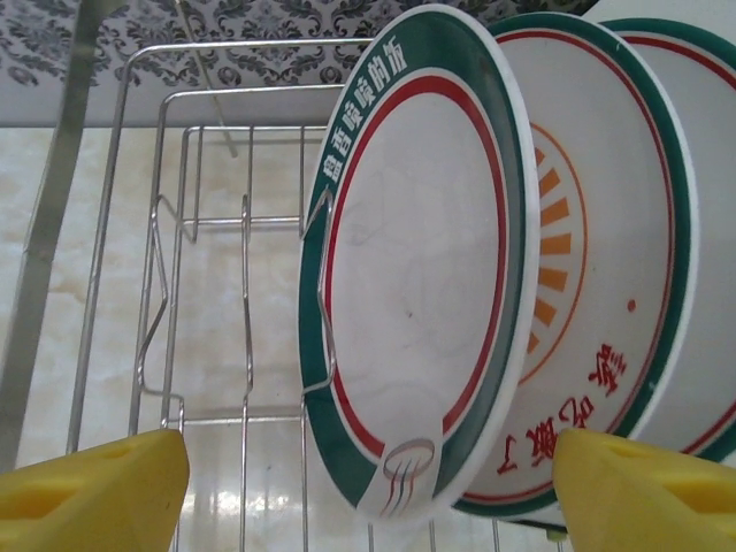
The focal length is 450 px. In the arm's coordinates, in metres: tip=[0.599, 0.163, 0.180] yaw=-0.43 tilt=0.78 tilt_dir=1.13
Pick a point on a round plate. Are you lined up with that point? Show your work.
Round plate: pixel (426, 166)
Spot straight below the gripper: (368, 444)
Gap right in the image: about 0.021 m
Gap up in the image: about 0.091 m
Image right, in the arm's axes = (cos(yaw), sin(yaw)) = (cos(-0.43), sin(-0.43)) = (0.909, -0.417)
Image up, in the arm's axes = (-sin(yaw), cos(yaw)) = (0.417, 0.909)
Move = gap right * image right + gap up * image up = 0.021 * (0.909, -0.417) + 0.091 * (0.417, 0.909) = (0.057, 0.074) m
New position = tip + move = (0.599, 0.163) + (0.057, 0.074) = (0.656, 0.237) m
Distance to move = sqrt(0.057^2 + 0.074^2) = 0.093 m
Lined up (within 0.02 m)? 0.093 >= 0.02, so no
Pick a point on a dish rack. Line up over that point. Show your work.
Dish rack: pixel (182, 224)
Spot straight below the gripper: (368, 444)
Gap right in the image: about -0.114 m
Gap up in the image: about 0.128 m
Image right, in the arm's axes = (cos(yaw), sin(yaw)) = (cos(-0.43), sin(-0.43)) = (0.909, -0.417)
Image up, in the arm's axes = (-sin(yaw), cos(yaw)) = (0.417, 0.909)
Move = gap right * image right + gap up * image up = -0.114 * (0.909, -0.417) + 0.128 * (0.417, 0.909) = (-0.050, 0.164) m
New position = tip + move = (0.599, 0.163) + (-0.050, 0.164) = (0.549, 0.327) m
Distance to move = sqrt((-0.050)^2 + 0.164^2) = 0.171 m
Lined up before the move (within 0.02 m)? 0.171 >= 0.02, so no
